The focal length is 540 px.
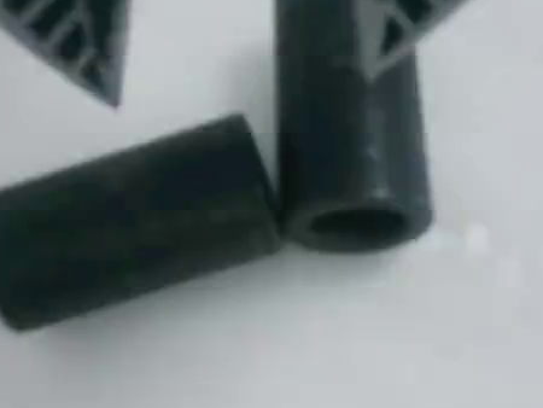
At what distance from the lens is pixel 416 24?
0.081 m

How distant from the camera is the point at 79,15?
80mm

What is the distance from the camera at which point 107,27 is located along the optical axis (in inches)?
3.43

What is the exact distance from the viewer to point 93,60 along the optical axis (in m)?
0.091

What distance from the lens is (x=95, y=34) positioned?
0.085 metres

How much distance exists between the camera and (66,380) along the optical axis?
0.184 meters
